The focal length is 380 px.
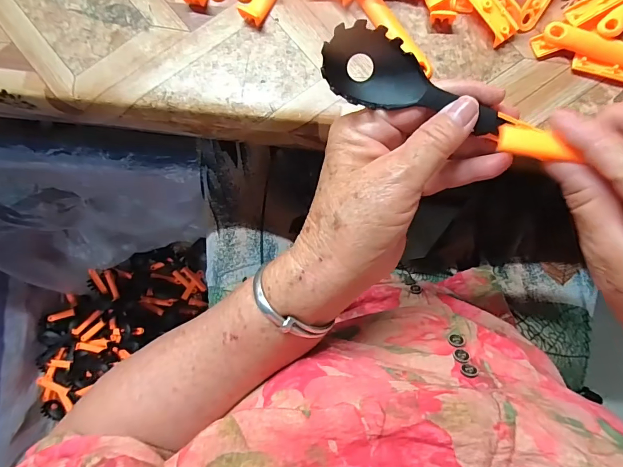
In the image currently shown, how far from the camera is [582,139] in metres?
0.169

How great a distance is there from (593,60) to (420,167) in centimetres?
16.3

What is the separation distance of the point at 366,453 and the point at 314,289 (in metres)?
0.082

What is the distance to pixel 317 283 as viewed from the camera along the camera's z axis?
0.198m

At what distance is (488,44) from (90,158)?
1.860 feet

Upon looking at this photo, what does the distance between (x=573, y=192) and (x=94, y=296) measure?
105.4 cm

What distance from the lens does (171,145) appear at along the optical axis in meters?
0.543

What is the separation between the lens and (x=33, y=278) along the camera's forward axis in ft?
2.856

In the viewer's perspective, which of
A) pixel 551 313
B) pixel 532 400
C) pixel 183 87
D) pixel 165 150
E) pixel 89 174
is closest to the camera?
pixel 532 400

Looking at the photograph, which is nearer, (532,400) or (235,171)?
(532,400)

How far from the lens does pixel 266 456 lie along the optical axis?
0.618 feet

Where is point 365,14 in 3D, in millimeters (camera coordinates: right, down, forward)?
(38, -153, 250)

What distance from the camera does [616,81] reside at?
0.749 ft

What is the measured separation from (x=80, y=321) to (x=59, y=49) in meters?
0.884

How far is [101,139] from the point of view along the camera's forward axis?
1.808ft

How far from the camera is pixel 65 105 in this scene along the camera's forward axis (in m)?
0.284

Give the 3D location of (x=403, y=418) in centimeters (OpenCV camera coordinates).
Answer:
(4.5, 8.9, 18.8)

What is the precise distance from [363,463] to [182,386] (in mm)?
111

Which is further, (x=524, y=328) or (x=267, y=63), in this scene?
(x=524, y=328)

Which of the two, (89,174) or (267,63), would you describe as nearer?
(267,63)

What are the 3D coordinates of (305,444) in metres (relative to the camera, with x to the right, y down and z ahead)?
(-0.002, 0.100, 0.189)

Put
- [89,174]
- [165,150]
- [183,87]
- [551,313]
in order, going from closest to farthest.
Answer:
[183,87] < [551,313] < [165,150] < [89,174]

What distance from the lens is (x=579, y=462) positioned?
18.3cm
